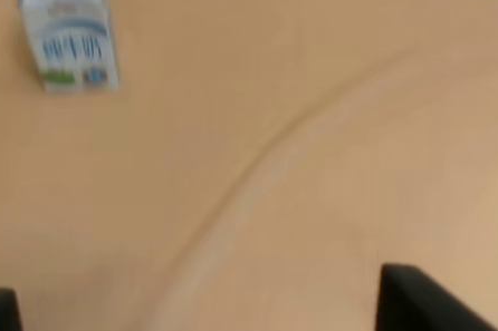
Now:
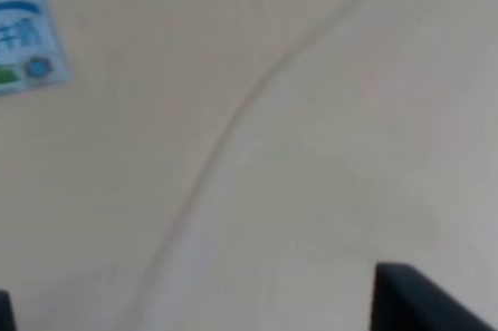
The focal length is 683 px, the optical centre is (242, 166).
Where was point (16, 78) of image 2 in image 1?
[75, 82]
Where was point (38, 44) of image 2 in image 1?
[99, 57]
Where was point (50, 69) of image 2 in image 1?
[106, 80]
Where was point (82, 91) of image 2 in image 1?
[129, 103]
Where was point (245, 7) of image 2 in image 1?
[287, 48]
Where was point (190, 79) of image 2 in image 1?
[227, 108]
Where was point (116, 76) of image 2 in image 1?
[162, 94]
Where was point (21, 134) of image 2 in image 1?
[71, 134]
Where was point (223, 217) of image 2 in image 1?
[236, 242]
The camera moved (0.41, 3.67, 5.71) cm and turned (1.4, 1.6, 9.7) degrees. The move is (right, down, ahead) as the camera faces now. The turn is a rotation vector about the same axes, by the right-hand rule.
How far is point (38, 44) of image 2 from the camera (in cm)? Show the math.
Same point in image 1: (99, 57)
Lens distortion: small
Corrected for the turn = (99, 57) rotated by (-1.4, -1.6, -9.7) degrees = (65, 101)
Shift in y = 101 - 44 = 57 px
Pixels from centre = 101 - 166 = -65 px
Depth = (focal length * move down - pixels from centre * move ahead) / shift = (683 * 3.67 - (-65) * 5.71) / 57 = (2506.61 - (-371.15)) / 57 = 2877.76 / 57 = 50.5 cm
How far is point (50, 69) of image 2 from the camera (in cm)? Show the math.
Same point in image 1: (106, 80)
Lens distortion: small
Corrected for the turn = (106, 80) rotated by (-1.4, -1.6, -9.7) degrees = (75, 122)
Shift in y = 122 - 69 = 53 px
Pixels from centre = 122 - 166 = -44 px
Depth = (focal length * move down - pixels from centre * move ahead) / shift = (683 * 3.67 - (-44) * 5.71) / 53 = (2506.61 - (-251.24)) / 53 = 2757.85 / 53 = 52.0 cm
